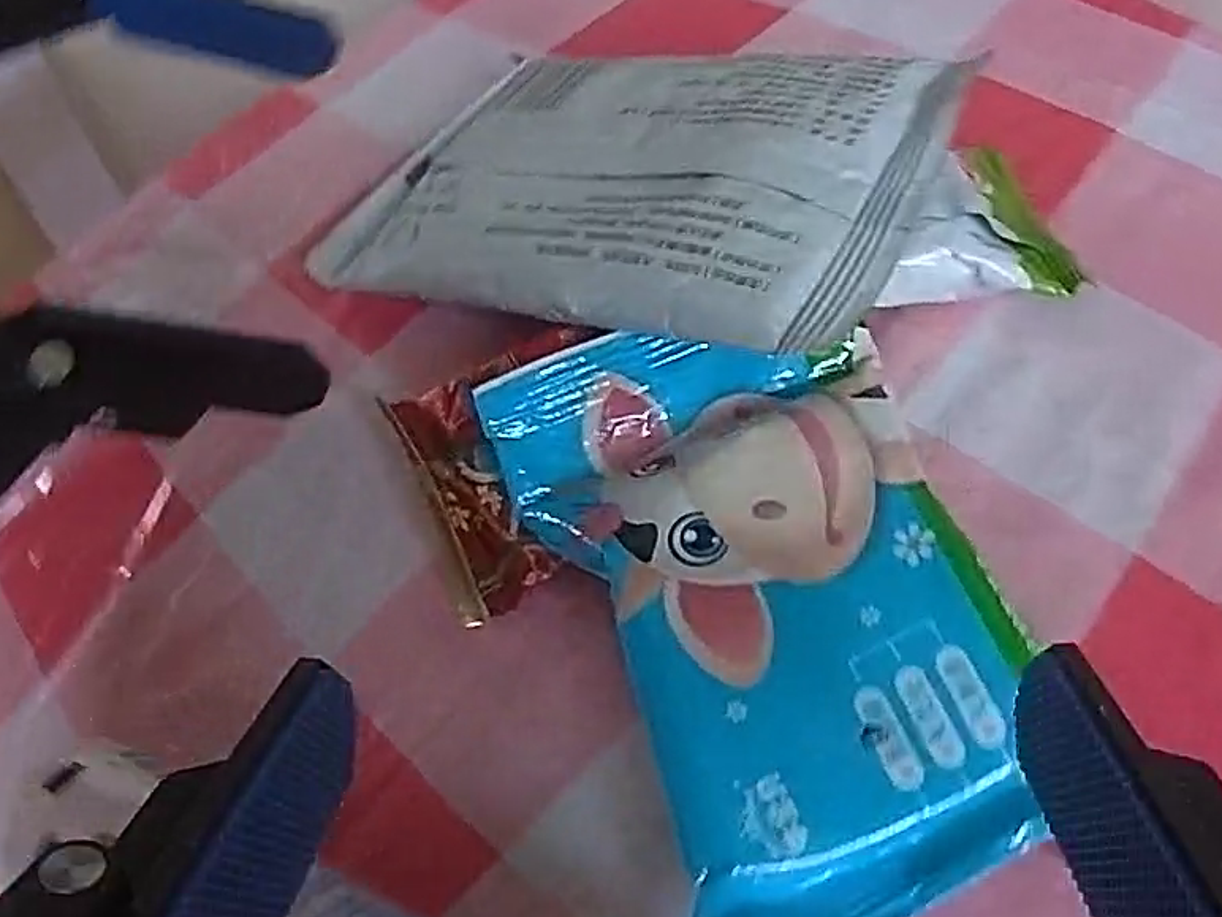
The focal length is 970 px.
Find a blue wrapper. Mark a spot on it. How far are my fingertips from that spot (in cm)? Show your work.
Where the fingertips would meet: pixel (693, 674), depth: about 12.9 cm
Blue wrapper: pixel (825, 656), depth: about 14.7 cm
Ahead = object depth - fingertip depth = 14.7 - 12.9 = 1.8 cm
Right of the fingertips: about 2.1 cm
Down from the fingertips: about 0.3 cm
Straight-line distance = sqrt(ahead^2 + right^2 + down^2) = sqrt(1.8^2 + 2.1^2 + 0.3^2) = 2.8 cm
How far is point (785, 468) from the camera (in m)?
0.17
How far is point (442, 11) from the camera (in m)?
0.32
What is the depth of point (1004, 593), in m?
0.17
